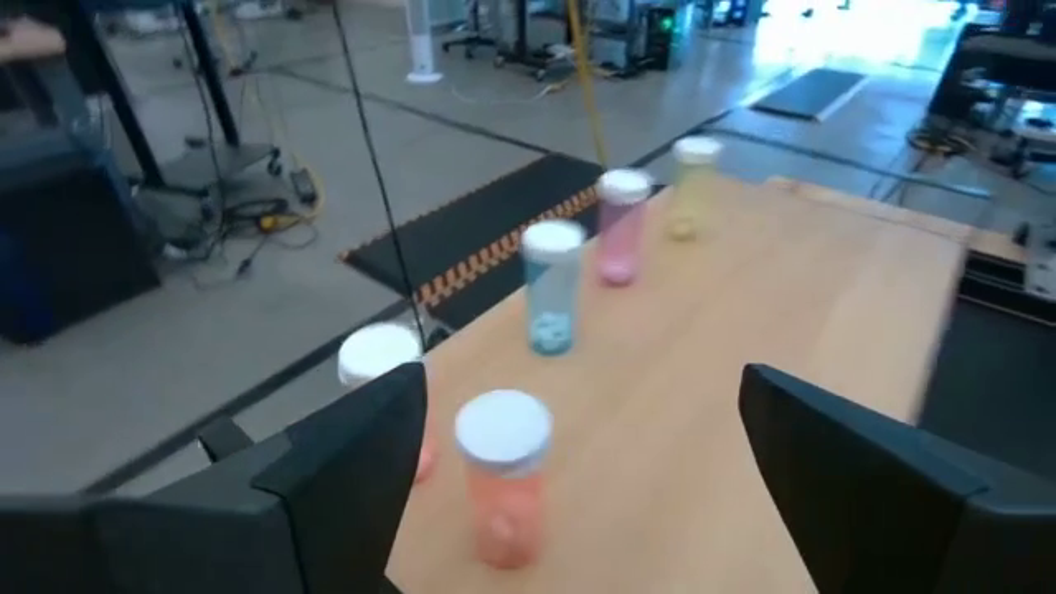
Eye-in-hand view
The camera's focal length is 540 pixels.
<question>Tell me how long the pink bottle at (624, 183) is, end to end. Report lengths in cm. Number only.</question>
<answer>6.4</answer>
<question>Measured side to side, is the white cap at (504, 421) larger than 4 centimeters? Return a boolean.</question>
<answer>False</answer>
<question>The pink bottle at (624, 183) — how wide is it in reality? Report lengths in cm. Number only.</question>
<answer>2.3</answer>
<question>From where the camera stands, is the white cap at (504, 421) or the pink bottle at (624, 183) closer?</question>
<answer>white cap</answer>
